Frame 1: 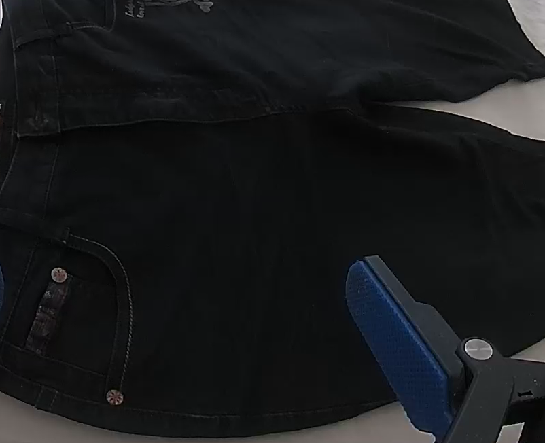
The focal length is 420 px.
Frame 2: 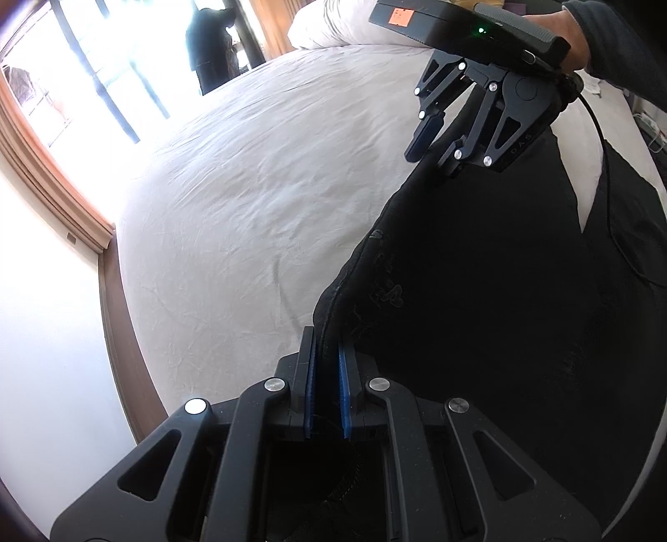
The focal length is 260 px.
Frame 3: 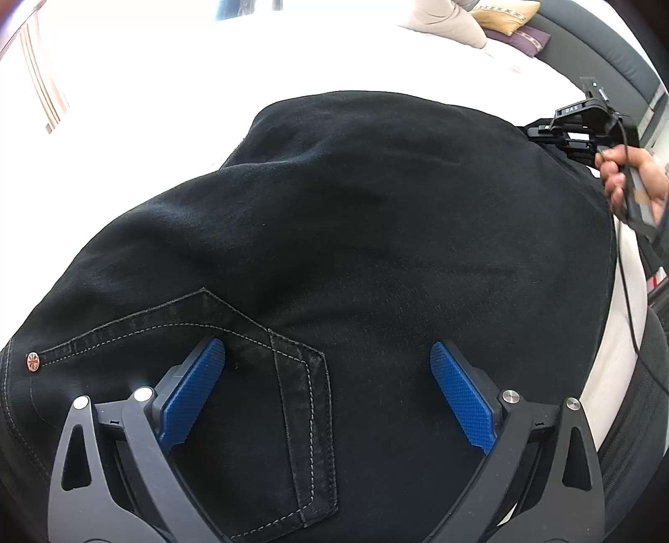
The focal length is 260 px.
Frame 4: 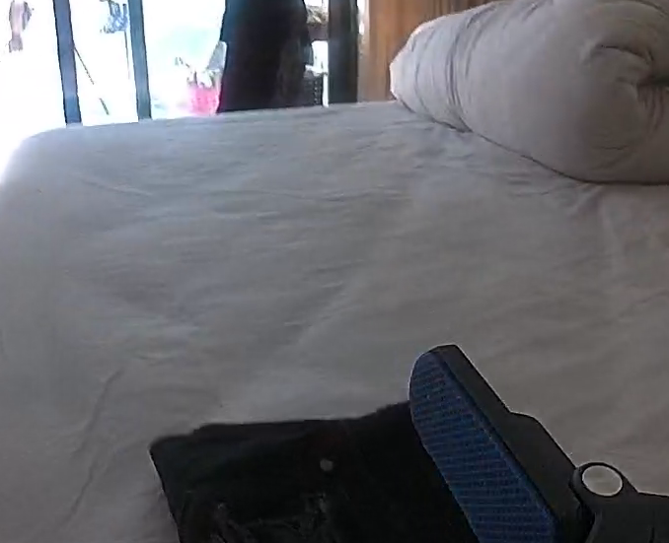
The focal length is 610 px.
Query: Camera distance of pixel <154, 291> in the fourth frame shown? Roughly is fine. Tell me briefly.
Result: It's 77 centimetres away.
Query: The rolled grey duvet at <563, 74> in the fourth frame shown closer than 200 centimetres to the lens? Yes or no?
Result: Yes.
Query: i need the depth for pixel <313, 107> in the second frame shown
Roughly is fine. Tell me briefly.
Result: Estimated at 46 centimetres.
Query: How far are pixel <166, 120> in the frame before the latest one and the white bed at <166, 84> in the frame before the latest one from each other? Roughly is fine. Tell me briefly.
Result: Around 16 centimetres.
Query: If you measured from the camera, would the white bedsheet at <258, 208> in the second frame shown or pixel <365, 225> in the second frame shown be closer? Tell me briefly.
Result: It looks like pixel <365, 225> in the second frame shown is nearer.
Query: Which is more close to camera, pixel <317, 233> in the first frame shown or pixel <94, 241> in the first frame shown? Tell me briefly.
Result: Pixel <94, 241> in the first frame shown.
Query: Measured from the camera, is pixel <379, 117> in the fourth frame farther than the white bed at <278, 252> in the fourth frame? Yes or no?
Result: Yes.
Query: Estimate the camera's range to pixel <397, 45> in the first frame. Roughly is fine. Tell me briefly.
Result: About 36 centimetres from the camera.
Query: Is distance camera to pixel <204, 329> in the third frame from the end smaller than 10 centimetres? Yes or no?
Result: No.
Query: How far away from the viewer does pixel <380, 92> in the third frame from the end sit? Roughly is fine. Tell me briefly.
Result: Roughly 44 centimetres from the viewpoint.
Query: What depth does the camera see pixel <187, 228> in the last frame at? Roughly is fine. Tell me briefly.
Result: Roughly 96 centimetres from the viewpoint.
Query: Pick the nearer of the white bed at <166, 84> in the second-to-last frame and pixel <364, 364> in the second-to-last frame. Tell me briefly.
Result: I'd say pixel <364, 364> in the second-to-last frame.
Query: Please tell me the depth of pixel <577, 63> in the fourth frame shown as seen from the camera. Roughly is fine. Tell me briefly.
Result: The camera is 114 centimetres from pixel <577, 63> in the fourth frame shown.
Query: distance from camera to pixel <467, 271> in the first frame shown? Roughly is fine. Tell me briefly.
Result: Its depth is about 29 centimetres.
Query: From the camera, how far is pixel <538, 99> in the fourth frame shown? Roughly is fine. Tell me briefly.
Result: Close to 124 centimetres.
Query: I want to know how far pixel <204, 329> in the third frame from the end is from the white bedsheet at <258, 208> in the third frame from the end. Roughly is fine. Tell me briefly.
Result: roughly 16 centimetres
